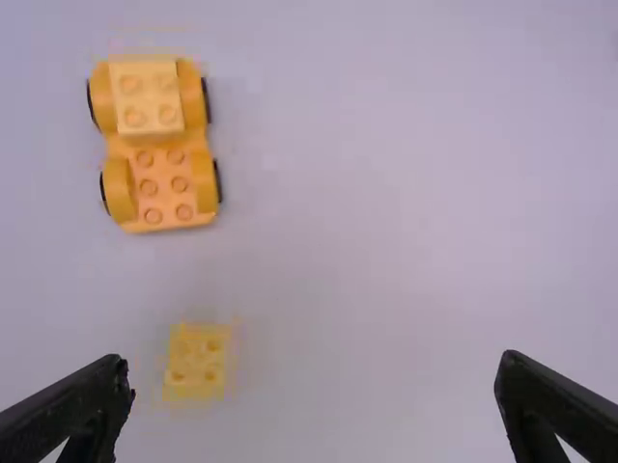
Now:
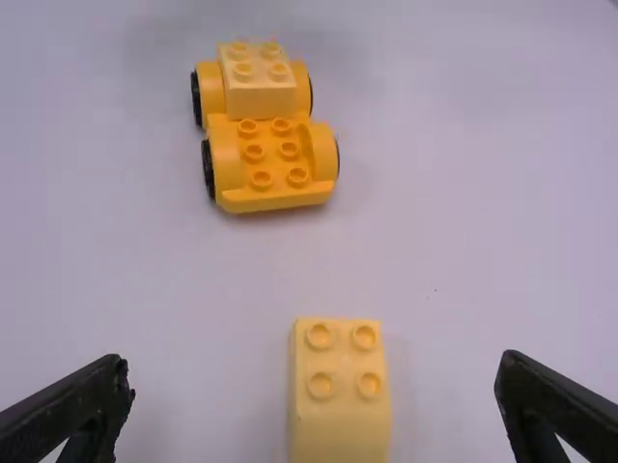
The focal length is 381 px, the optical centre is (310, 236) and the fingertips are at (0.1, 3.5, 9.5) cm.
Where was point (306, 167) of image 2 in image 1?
[192, 201]
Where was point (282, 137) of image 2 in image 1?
[174, 167]
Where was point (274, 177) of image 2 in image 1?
[164, 211]
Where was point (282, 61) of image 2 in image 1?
[171, 95]
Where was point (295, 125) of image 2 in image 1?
[187, 154]
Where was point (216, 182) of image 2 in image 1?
[111, 214]
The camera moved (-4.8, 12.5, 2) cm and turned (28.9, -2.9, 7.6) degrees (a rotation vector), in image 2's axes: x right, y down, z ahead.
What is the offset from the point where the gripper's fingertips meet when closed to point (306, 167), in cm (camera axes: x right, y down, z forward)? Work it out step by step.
Match in image 1: (192, 201)
Lens distortion: small
With the camera's turn undone = (192, 201) rotated by (-28.9, 2.9, -7.6) degrees = (213, 418)
Shift in y = 418 - 167 = 251 px
Pixels from centre = 418 - 236 = 182 px
Depth = (focal length * move down - pixels from centre * move ahead) / shift = (381 * 12.5 - 182 * 2) / 251 = (4762.5 - 364) / 251 = 4398.5 / 251 = 17.5 cm
Right of the camera = (x - centre x) * depth / focal length = (306 - 310) * 17.5 / 381 = -0.2 cm
Down from the camera = (y - centre y) * depth / focal length = (167 - 236) * 17.5 / 381 = -3.2 cm
Offset = (right, down, depth) - fingertips = (-0.2, -3.2, 17.5) - (0.1, 3.5, 9.5) = (-0.3, -6.7, 8.0) cm
Between the fingers? no
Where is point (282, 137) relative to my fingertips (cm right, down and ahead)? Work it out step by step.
Match in image 1: (174, 167)
Lens distortion: small
With the camera's turn undone = (174, 167) rotated by (-28.9, 2.9, -7.6) degrees = (195, 382)
Shift in y = 382 - 137 = 245 px
Pixels from centre = 382 - 236 = 146 px
Depth = (focal length * move down - pixels from centre * move ahead) / shift = (381 * 12.5 - 146 * 2) / 245 = (4762.5 - 292) / 245 = 4470.5 / 245 = 18.2 cm
Right of the camera = (x - centre x) * depth / focal length = (282 - 310) * 18.2 / 381 = -1.3 cm
Down from the camera = (y - centre y) * depth / focal length = (137 - 236) * 18.2 / 381 = -4.7 cm
Offset = (right, down, depth) - fingertips = (-1.3, -4.7, 18.2) - (0.1, 3.5, 9.5) = (-1.4, -8.2, 8.7) cm
Between the fingers? no
